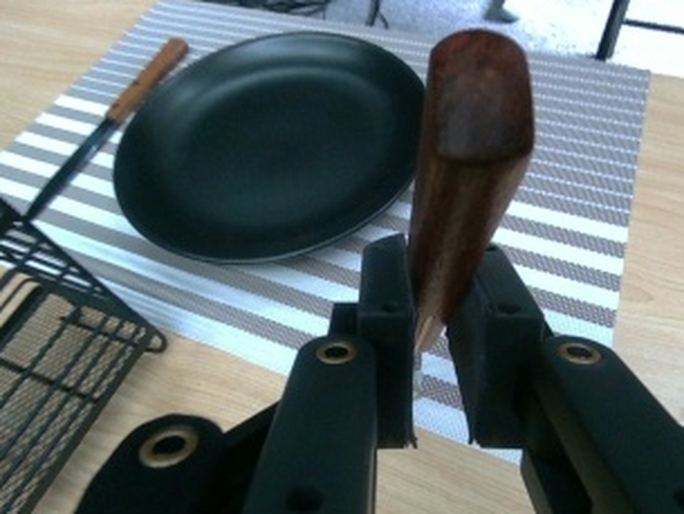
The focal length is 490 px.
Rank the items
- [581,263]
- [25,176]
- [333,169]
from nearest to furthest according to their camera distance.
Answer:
[581,263] → [333,169] → [25,176]

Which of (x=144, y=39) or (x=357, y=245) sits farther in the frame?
(x=144, y=39)

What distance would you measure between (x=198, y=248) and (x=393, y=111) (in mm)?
160

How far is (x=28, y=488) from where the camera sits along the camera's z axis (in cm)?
25.0

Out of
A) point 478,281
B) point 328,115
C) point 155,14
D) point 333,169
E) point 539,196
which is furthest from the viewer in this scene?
point 155,14

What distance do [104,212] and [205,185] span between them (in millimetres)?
76

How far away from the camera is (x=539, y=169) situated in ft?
1.01

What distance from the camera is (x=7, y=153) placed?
399 millimetres

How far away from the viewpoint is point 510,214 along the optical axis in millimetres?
292

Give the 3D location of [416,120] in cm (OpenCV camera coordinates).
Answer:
(5.0, -9.2, 32.3)

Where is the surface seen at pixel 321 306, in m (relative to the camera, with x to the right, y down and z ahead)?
(-0.011, 0.028, 0.281)

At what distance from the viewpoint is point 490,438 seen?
8.1cm

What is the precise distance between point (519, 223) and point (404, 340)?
23.5 centimetres

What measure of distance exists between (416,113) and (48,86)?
32.9cm

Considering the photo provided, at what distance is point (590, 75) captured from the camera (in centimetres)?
34.4

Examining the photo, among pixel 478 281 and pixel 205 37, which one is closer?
pixel 478 281

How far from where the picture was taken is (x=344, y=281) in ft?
0.94

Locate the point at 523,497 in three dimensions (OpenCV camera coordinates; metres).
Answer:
(0.081, 0.107, 0.211)

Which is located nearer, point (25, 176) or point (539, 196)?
point (539, 196)

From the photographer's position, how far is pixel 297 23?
0.44 m

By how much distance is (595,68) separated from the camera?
34.7 cm

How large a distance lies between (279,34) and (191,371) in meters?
0.26

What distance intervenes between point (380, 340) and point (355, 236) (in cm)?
22.7
